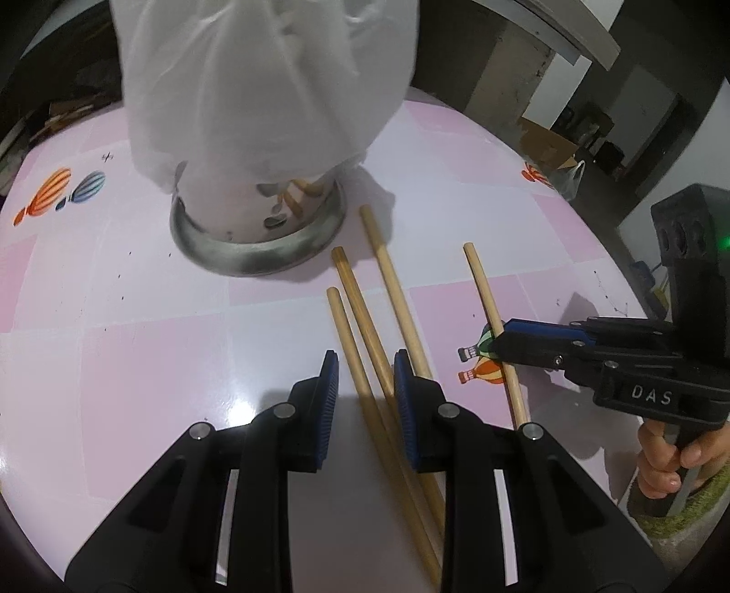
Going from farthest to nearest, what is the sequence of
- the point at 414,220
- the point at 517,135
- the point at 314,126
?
the point at 517,135 > the point at 414,220 > the point at 314,126

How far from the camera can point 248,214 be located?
0.121 m

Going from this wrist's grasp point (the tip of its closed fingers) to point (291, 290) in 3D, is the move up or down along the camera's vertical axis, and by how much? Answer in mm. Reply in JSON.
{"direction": "up", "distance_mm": 35}

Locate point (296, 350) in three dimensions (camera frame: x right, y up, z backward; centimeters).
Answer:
(-3.4, -2.9, -13.1)

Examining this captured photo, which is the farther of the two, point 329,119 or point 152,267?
point 152,267

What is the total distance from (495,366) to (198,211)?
187mm

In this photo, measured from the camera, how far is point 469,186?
0.241m

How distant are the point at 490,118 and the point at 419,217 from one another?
1.237ft

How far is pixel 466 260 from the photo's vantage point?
0.188 meters

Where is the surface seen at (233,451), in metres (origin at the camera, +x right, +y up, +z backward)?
(-0.038, -0.046, -0.063)

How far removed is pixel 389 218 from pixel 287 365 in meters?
0.119

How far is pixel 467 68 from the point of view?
341 mm

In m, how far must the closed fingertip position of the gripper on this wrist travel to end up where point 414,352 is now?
0.028

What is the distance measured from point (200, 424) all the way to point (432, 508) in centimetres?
11.1

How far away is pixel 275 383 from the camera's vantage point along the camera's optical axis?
120mm

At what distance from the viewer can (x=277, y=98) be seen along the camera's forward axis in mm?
66

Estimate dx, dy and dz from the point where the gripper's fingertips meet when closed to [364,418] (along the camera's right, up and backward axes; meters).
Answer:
(-0.001, -0.026, 0.008)

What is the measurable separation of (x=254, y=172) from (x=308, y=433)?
0.291 feet

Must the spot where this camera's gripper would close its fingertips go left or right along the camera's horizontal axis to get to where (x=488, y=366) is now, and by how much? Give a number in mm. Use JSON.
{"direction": "right", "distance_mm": 72}

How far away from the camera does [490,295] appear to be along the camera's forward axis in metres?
0.173

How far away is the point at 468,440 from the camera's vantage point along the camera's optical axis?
2.55 inches

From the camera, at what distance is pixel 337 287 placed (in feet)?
0.504

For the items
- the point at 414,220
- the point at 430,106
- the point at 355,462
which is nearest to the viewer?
the point at 355,462

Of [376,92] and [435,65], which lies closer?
[376,92]

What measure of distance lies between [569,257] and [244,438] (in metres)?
0.305

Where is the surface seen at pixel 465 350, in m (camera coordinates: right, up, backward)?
(0.057, -0.035, -0.153)

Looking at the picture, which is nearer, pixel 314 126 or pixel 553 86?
pixel 314 126
